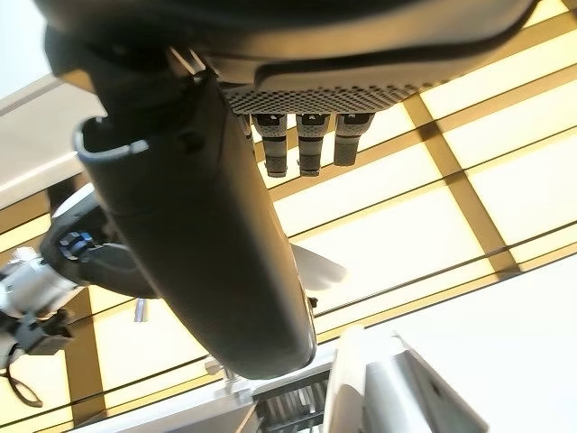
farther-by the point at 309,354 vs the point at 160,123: 2 inches
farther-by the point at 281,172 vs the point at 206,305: 4 inches
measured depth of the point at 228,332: 3 inches
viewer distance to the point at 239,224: 2 inches
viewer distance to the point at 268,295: 3 inches
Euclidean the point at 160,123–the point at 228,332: 2 inches
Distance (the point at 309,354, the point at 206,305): 2 inches
